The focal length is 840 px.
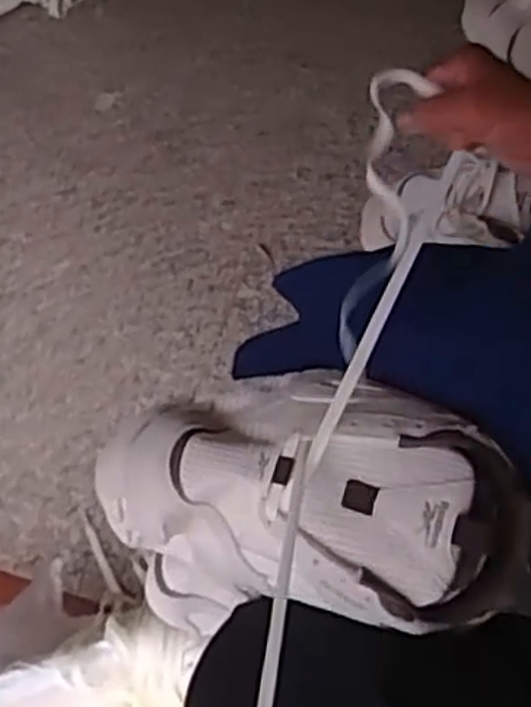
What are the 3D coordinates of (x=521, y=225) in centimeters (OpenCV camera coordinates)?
(26.3, -13.2, 83.3)

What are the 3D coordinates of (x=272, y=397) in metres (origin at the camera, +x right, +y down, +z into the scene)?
(0.006, 0.024, 0.538)

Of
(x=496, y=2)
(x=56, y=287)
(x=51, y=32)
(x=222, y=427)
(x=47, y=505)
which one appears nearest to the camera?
(x=222, y=427)

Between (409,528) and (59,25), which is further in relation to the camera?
(59,25)

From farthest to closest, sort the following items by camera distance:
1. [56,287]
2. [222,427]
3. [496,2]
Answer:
[56,287] > [496,2] > [222,427]

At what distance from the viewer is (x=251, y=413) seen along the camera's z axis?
53.4 cm

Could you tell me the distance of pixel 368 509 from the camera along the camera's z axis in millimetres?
477

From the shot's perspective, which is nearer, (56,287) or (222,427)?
(222,427)

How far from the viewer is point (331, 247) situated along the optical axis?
105.7 cm

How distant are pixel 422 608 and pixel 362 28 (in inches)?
36.45

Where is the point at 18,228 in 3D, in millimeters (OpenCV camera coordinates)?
(-330, -176, 1175)

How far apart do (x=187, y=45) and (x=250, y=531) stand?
92.1 centimetres

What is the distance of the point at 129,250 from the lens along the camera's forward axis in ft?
3.679

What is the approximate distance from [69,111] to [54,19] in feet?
0.641

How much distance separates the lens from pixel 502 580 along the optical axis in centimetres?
48.2

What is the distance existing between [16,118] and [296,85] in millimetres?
422

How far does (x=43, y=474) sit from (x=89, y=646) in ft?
0.967

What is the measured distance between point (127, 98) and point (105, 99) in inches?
1.32

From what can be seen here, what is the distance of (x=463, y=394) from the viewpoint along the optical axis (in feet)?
1.817

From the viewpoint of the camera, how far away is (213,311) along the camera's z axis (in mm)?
1063

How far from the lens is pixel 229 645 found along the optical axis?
21.74 inches

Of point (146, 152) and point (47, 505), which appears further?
point (146, 152)

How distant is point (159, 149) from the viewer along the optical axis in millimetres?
1179
